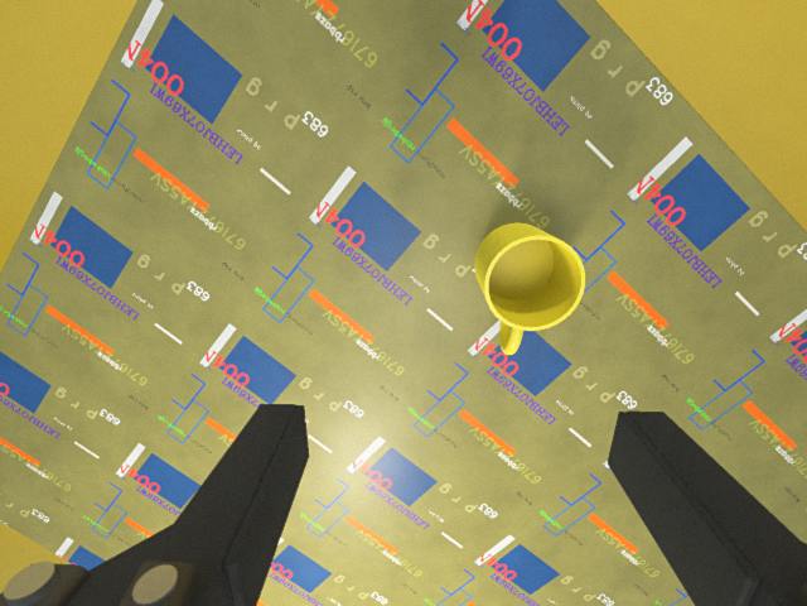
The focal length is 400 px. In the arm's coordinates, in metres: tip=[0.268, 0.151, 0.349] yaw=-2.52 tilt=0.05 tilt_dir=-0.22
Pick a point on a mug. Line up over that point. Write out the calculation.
Mug: pixel (527, 280)
Going straight down, the gripper lands at: (436, 230)
Error right in the image ≈ 0.091 m
Error up in the image ≈ -0.047 m
Image right, in the arm's axes = (cos(yaw), sin(yaw)) = (cos(-2.52), sin(-2.52)) = (-0.813, -0.582)
Image up, in the arm's axes = (-sin(yaw), cos(yaw)) = (0.582, -0.813)
Move = error right * image right + error up * image up = 0.091 * (-0.813, -0.582) + (-0.047) * (0.582, -0.813) = (-0.101, -0.015) m
Goal = tip + move = (0.268, 0.151) + (-0.101, -0.015) = (0.167, 0.136) m
Distance to move = sqrt((-0.101)^2 + (-0.015)^2) = 0.102 m
Lined up already (within 0.02 m)? 0.102 >= 0.02, so no
